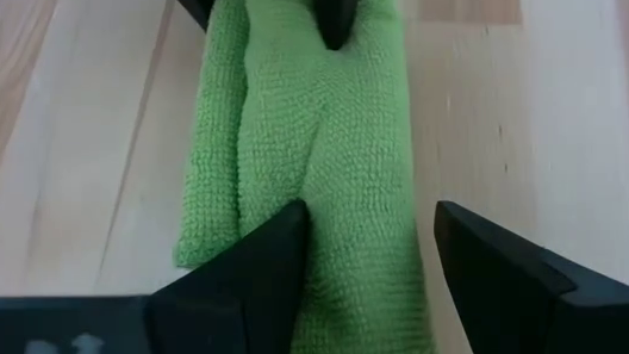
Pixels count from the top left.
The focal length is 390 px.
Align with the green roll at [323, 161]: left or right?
The answer is left.

